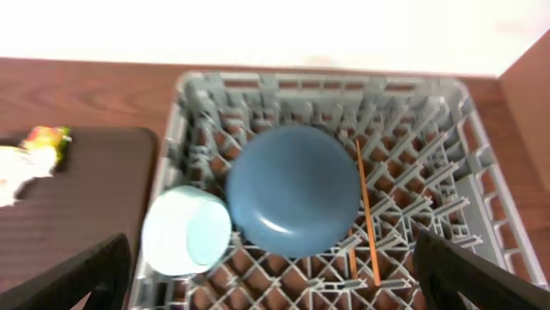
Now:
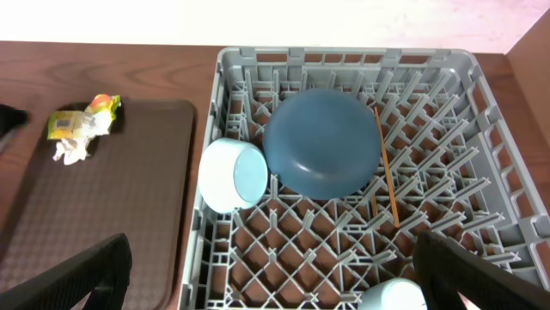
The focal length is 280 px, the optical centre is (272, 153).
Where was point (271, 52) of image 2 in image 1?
[239, 79]
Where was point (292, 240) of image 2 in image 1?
[258, 303]
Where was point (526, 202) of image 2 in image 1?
[521, 264]
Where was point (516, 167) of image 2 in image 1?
[510, 221]
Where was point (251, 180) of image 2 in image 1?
[208, 240]
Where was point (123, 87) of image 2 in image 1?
[74, 111]
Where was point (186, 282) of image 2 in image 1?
out of view
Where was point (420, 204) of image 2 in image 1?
[404, 257]
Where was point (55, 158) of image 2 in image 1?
out of view
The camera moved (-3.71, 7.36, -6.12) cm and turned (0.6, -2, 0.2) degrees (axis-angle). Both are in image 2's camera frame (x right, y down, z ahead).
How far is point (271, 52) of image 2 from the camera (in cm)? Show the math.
In image 1: (239, 79)
Lens distortion: small
Corrected for the turn = (239, 79) rotated by (-0.6, 2, -0.2) degrees = (249, 82)
Parallax in y = 82 - 52 = 30 px
Pixels from centre = 82 - 153 = -71 px
Depth = (focal length · move down - pixels from centre · move ahead) / parallax = (280 · 7.36 - (-71) · (-6.12)) / 30 = (2060.8 - 434.52) / 30 = 1626.28 / 30 = 54.2 cm
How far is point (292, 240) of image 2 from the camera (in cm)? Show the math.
In image 1: (258, 303)
Lens distortion: small
Corrected for the turn = (258, 303) rotated by (-0.6, 2, -0.2) degrees = (268, 307)
Parallax in y = 307 - 240 = 67 px
Pixels from centre = 307 - 153 = 154 px
Depth = (focal length · move down - pixels from centre · move ahead) / parallax = (280 · 7.36 - 154 · (-6.12)) / 67 = (2060.8 - (-942.48)) / 67 = 3003.28 / 67 = 44.8 cm
